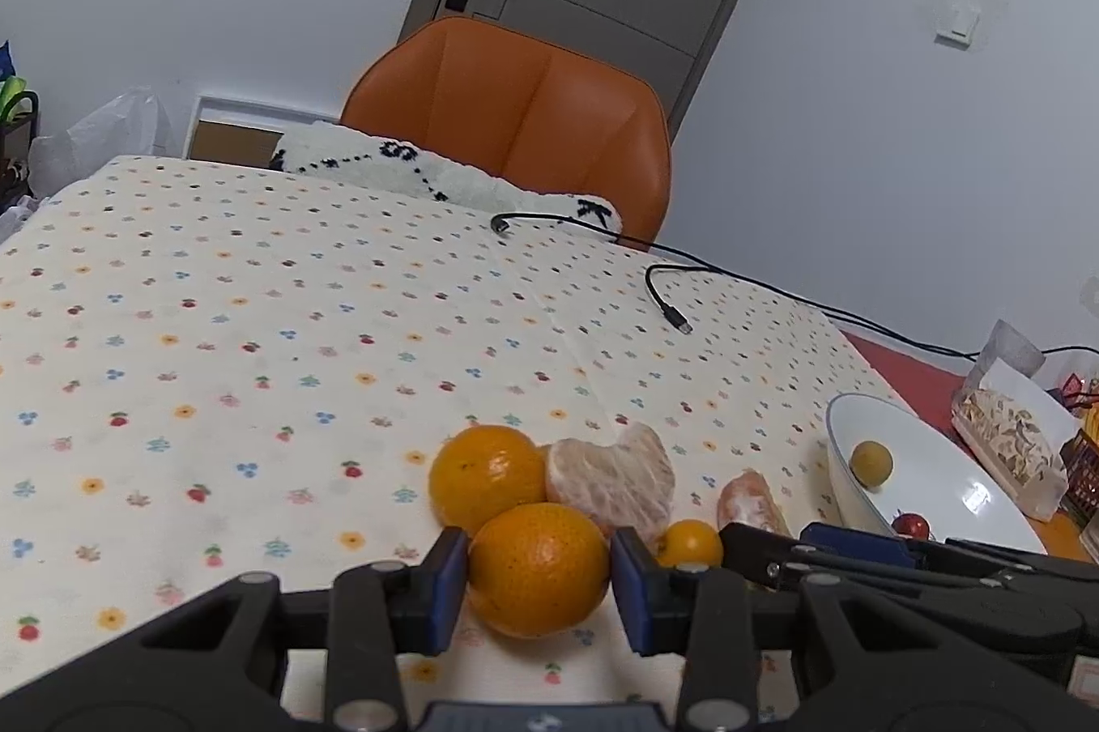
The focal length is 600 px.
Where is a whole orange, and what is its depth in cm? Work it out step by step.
Pixel: (538, 563)
Edge pixels: (538, 504), (538, 636)
Span in the image = 636 − 504 = 132 px
True span ≈ 3.4 cm
Distance = focal length × true span / span in the image = 600 × 3.4 / 132 = 15.5 cm
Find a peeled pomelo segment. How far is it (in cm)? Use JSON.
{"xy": [623, 483], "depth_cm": 20.7}
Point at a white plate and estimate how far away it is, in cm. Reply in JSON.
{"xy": [938, 483], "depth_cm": 35.0}
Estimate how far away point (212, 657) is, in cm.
6.5
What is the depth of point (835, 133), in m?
1.163
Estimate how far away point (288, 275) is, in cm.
29.2
